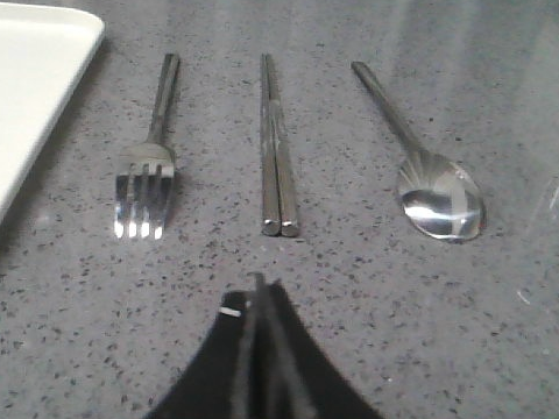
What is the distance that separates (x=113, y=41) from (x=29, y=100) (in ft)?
0.335

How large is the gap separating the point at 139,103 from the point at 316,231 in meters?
0.136

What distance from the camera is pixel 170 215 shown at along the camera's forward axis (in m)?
0.231

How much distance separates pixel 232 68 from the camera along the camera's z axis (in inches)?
14.14

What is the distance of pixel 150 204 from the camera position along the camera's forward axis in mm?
227

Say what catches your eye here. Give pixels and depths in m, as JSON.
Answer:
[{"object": "fork", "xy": [150, 161], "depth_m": 0.234}, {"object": "chopsticks", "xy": [275, 148], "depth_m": 0.276}, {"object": "spoon", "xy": [423, 163], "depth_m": 0.279}, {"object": "grey stone counter", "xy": [530, 84], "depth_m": 0.384}]

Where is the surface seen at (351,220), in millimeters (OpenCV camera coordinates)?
(30, 4, 241)

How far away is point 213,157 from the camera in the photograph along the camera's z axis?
270mm

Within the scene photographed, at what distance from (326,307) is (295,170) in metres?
0.087

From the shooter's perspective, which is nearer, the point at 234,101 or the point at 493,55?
the point at 234,101

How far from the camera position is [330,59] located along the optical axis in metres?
0.387

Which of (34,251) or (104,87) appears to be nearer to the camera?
(34,251)

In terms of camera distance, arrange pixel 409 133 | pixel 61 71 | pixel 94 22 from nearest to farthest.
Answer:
pixel 409 133 → pixel 61 71 → pixel 94 22

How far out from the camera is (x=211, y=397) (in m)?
0.076

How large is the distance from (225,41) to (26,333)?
273mm

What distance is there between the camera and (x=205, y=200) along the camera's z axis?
0.241m

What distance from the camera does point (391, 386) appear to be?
0.579 ft

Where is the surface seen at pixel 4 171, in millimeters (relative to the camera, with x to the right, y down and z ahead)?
(-118, -16, 240)
